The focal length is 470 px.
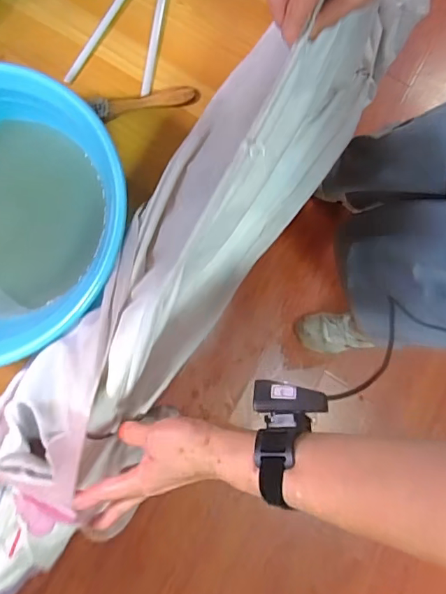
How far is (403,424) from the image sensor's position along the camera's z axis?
1.380 m

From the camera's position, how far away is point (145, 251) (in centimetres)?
53.0

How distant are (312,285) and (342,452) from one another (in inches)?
37.63

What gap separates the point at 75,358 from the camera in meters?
0.554

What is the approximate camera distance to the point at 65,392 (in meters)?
0.560

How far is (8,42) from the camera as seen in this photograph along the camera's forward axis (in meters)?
0.635

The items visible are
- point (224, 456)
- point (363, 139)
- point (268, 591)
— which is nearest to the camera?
point (224, 456)

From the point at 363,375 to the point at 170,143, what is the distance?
3.088ft

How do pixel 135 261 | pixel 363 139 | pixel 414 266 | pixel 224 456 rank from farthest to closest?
pixel 363 139 > pixel 414 266 > pixel 135 261 > pixel 224 456

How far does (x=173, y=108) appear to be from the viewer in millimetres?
642

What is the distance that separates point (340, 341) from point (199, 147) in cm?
89.4

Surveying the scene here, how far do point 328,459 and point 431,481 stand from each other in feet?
0.260

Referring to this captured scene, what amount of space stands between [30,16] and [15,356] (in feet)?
1.607

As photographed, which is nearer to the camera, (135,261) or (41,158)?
(135,261)

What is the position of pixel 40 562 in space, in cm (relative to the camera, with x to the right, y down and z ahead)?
(-22.7, 30.4, 69.5)

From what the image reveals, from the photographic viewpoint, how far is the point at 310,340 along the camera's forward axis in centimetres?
134.4

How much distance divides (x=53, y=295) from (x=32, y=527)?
0.895 ft

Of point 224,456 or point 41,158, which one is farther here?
point 41,158

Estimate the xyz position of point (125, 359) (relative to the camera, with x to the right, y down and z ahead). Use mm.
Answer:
(-102, 53, 528)

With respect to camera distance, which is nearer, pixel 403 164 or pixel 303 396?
pixel 303 396

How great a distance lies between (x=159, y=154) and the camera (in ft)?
2.153

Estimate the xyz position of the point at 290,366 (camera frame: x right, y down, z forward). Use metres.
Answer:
(0.182, 0.157, 1.397)

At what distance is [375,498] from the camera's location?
0.404 m
